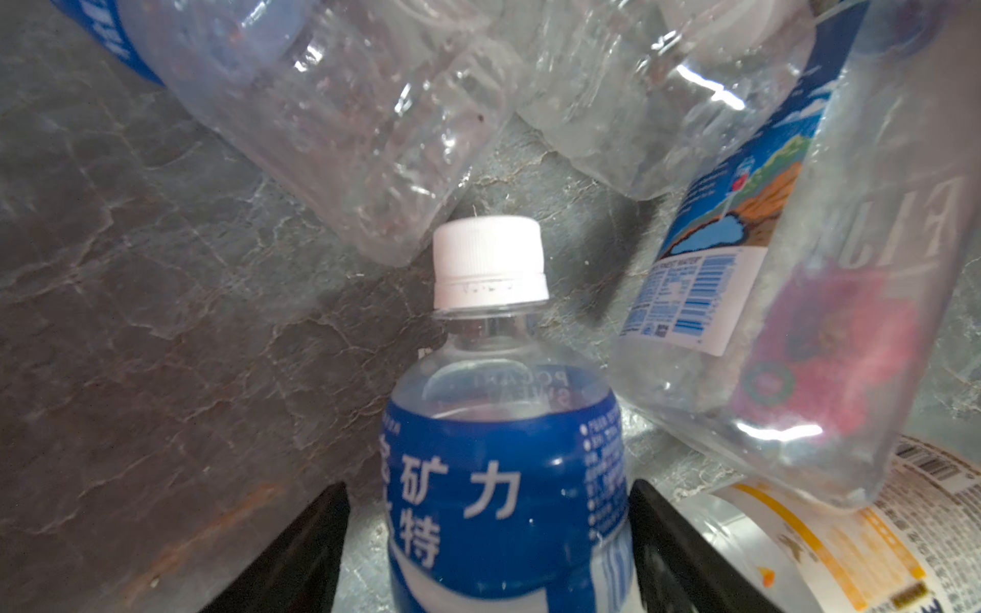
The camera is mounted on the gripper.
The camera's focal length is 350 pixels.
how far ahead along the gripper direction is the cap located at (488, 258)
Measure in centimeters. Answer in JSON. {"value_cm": 1.7}
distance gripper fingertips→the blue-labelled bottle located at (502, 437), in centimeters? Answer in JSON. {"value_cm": 3.8}
